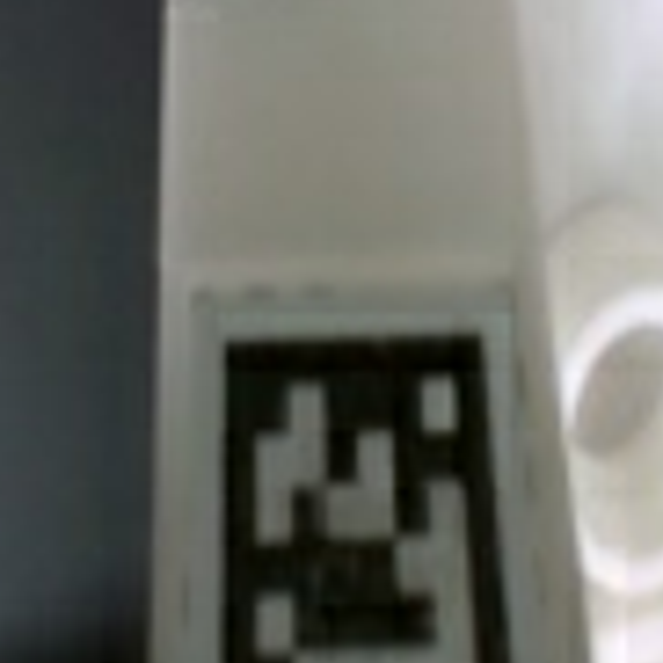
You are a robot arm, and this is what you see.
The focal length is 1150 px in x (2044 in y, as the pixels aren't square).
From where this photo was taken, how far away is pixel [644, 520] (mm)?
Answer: approx. 208 millimetres
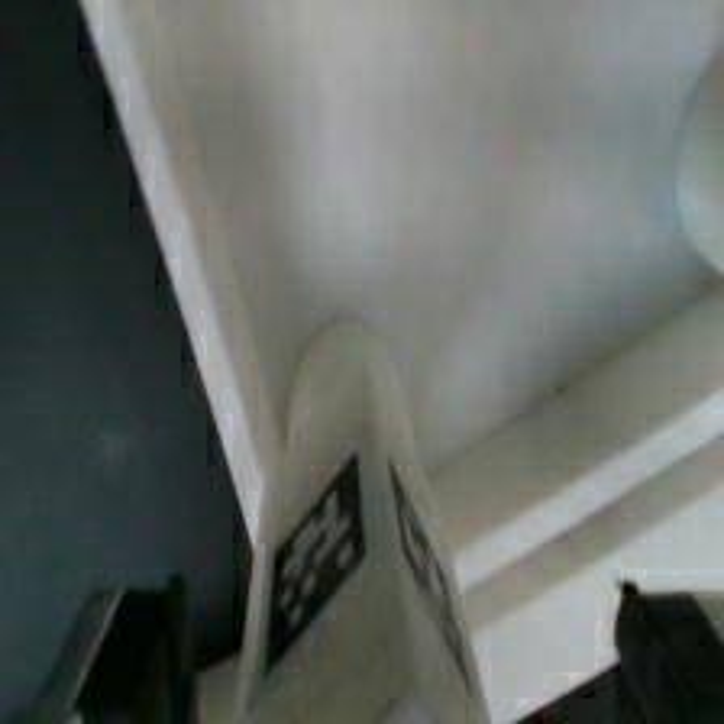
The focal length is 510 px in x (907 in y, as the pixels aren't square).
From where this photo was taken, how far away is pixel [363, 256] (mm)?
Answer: approx. 138 millimetres
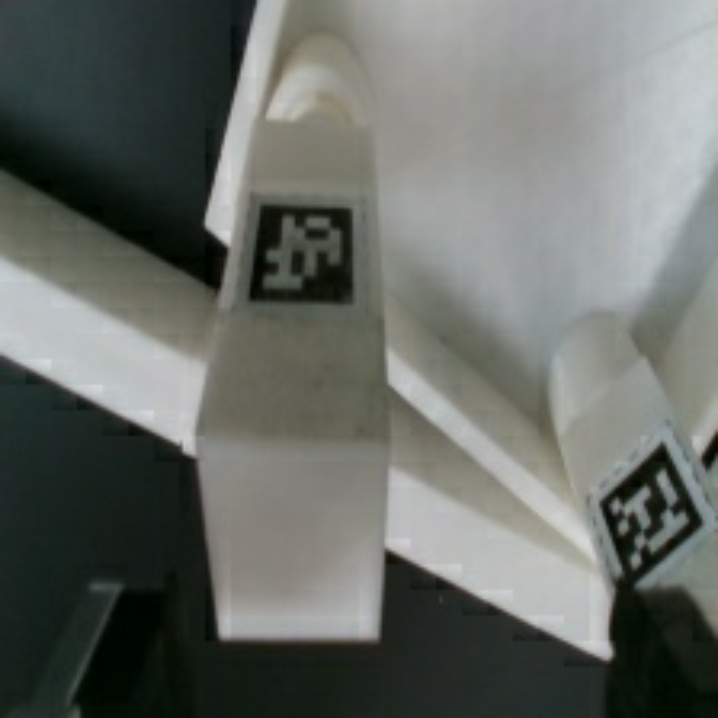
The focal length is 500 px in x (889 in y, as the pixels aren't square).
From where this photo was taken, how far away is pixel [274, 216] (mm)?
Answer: approx. 115 millimetres
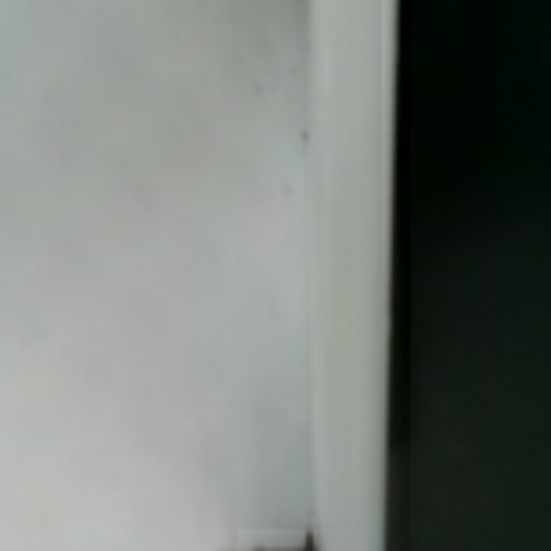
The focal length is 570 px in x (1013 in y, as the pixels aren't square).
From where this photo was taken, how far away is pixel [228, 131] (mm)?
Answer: approx. 98 millimetres
